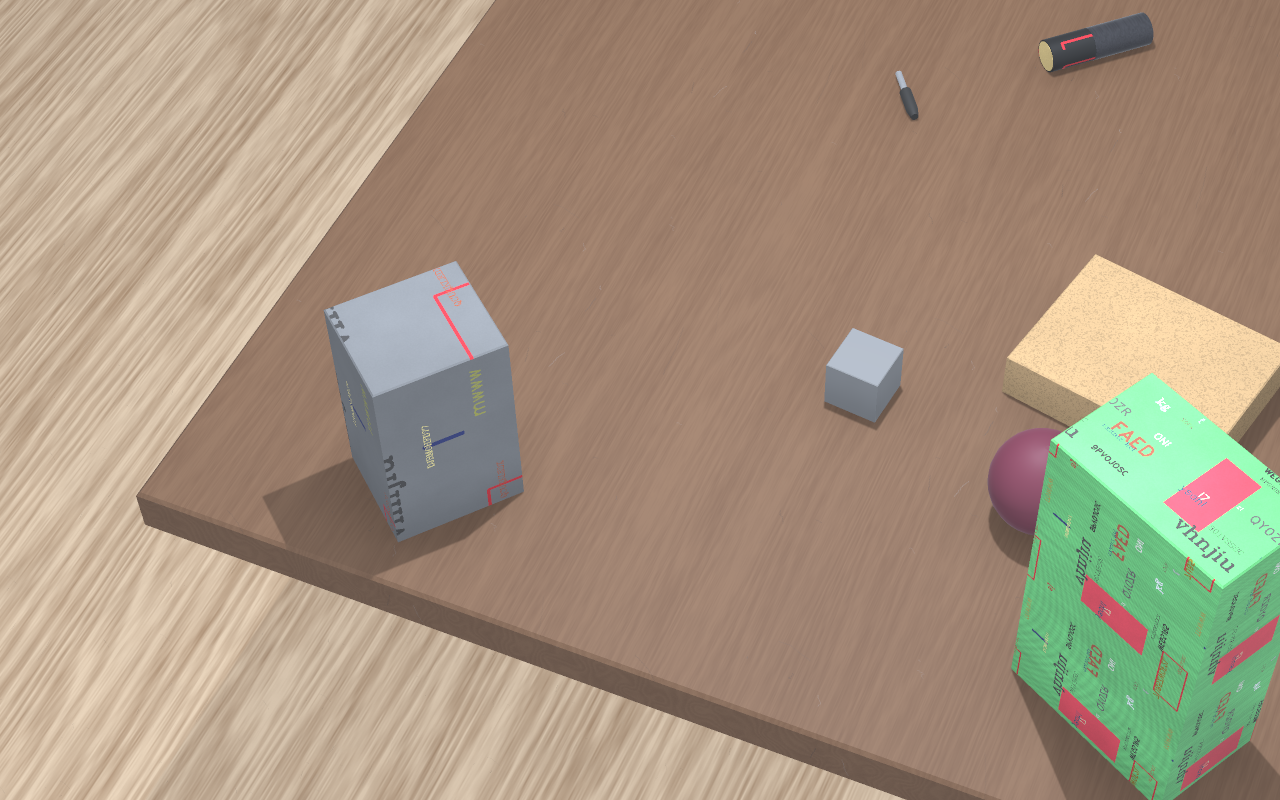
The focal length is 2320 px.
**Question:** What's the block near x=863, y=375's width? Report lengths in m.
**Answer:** 0.04 m.

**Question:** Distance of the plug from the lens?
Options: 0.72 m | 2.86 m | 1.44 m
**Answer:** 1.44 m

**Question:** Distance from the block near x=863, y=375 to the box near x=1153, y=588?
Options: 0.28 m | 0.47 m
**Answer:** 0.28 m

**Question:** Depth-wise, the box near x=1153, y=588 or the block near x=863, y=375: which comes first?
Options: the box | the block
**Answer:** the box

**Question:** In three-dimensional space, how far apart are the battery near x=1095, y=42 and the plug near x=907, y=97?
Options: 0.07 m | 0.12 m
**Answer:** 0.12 m

